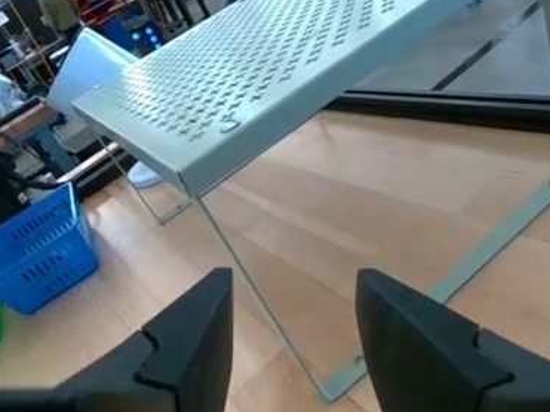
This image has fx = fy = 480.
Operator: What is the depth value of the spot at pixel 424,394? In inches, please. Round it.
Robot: 3 inches
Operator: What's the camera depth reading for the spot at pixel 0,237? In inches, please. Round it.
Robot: 22 inches
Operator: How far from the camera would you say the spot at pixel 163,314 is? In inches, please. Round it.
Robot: 3 inches
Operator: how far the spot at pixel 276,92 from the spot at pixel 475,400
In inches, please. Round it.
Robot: 6 inches
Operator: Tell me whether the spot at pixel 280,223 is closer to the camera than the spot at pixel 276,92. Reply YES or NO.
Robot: NO
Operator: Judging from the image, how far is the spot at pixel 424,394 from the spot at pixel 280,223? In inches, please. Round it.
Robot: 13 inches
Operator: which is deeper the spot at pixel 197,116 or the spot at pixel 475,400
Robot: the spot at pixel 197,116
